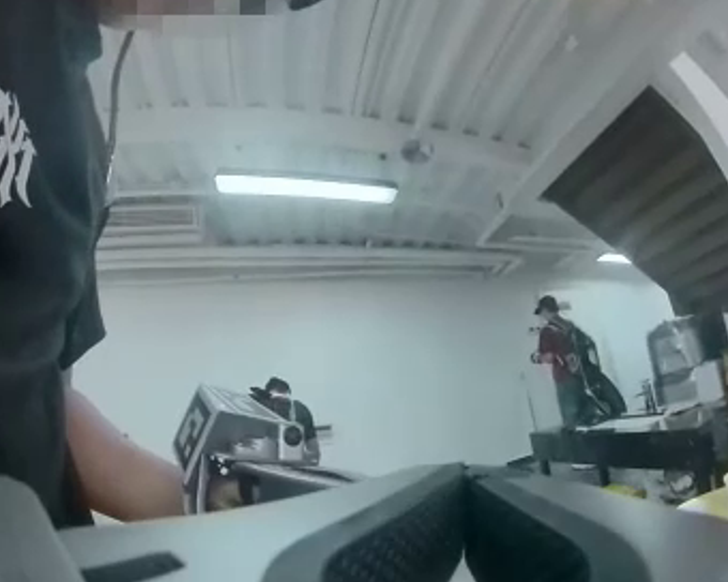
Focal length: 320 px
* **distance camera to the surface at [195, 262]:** 116 inches.
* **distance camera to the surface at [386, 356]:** 123 inches.
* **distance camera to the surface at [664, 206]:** 73 inches.
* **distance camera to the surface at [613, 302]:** 148 inches.
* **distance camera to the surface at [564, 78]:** 62 inches.
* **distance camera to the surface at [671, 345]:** 68 inches.
